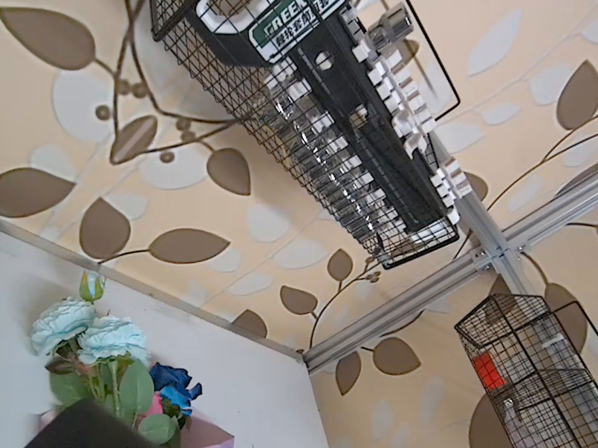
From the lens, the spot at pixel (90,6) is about 18 in away.
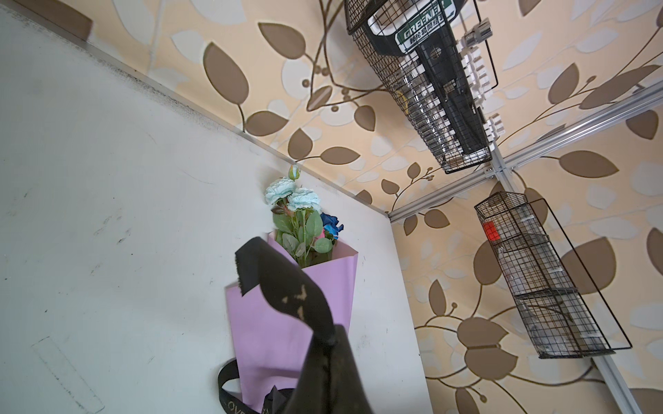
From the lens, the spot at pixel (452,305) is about 30 in away.
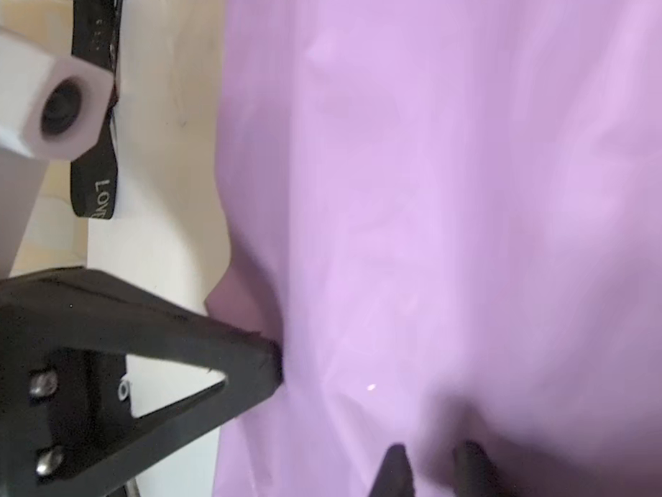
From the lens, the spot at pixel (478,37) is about 3 in away.
